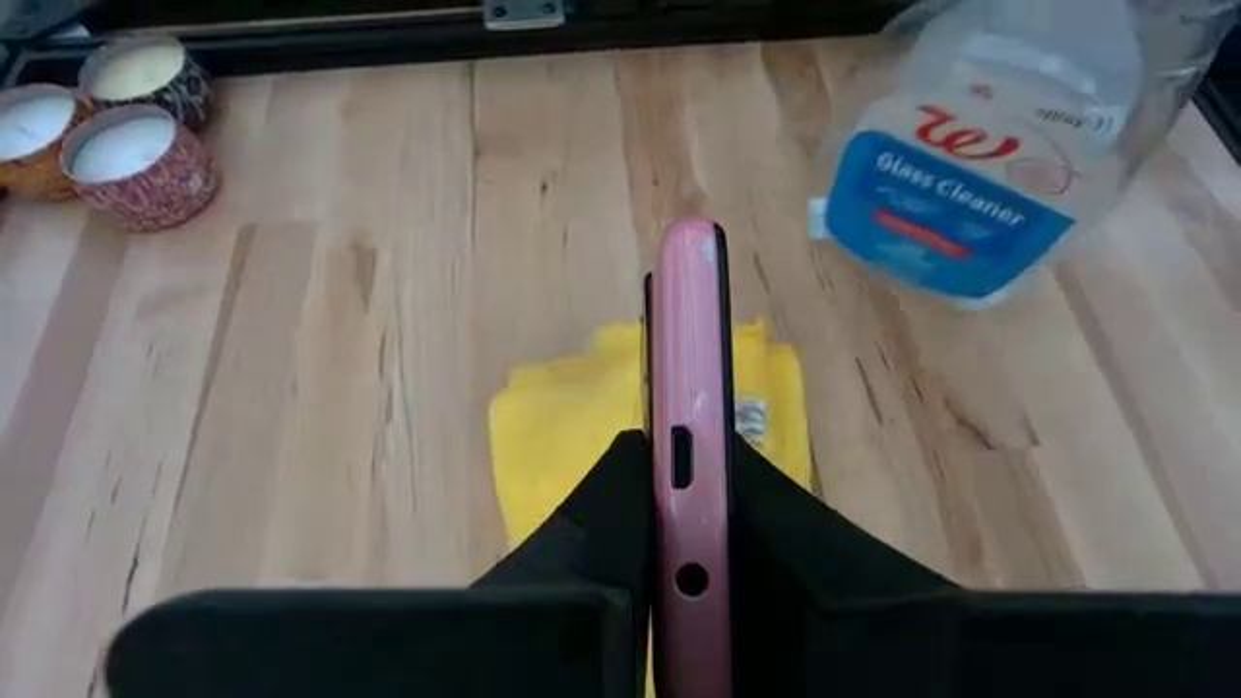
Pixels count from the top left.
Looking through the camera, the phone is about 8.3 cm away.
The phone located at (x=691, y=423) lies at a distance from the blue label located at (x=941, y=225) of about 25.3 cm.
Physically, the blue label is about 9.2 cm in length.
